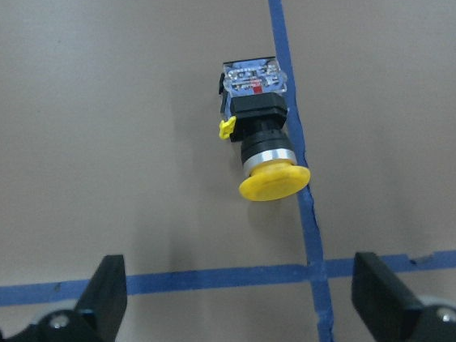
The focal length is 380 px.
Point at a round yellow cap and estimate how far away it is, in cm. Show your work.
Location: (277, 179)
Edge pixels: (239, 187), (310, 172)
Apparent size = √((310 - 239)² + (187 - 172)²) = 73 px
True size ≈ 3.6 cm
Depth = focal length · true size / apparent size = 380 · 3.6 / 73 = 18.7 cm
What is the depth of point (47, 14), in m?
0.268
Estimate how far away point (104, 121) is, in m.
0.237
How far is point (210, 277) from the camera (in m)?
0.203
